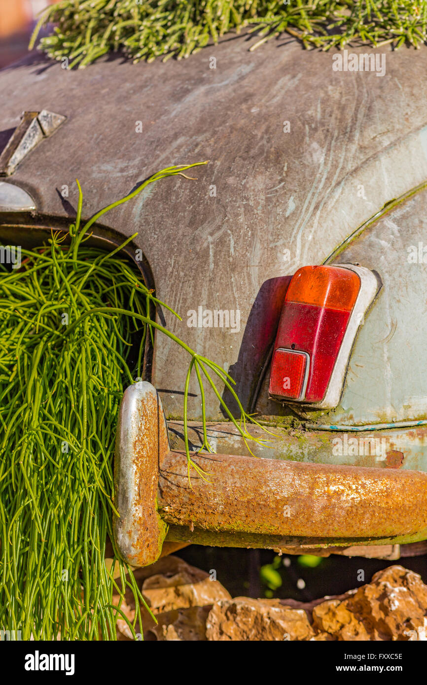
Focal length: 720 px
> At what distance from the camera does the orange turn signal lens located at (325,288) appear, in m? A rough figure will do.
Around 0.82m.
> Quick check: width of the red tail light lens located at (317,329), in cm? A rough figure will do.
About 9cm across.
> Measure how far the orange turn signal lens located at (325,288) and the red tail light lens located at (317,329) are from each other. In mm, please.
I'd say 49mm.
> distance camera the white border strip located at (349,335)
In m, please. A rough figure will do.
It's roughly 0.83m from the lens.
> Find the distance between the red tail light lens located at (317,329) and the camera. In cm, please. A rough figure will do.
Roughly 82cm from the viewpoint.
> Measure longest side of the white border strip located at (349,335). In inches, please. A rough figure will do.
Around 7in long.
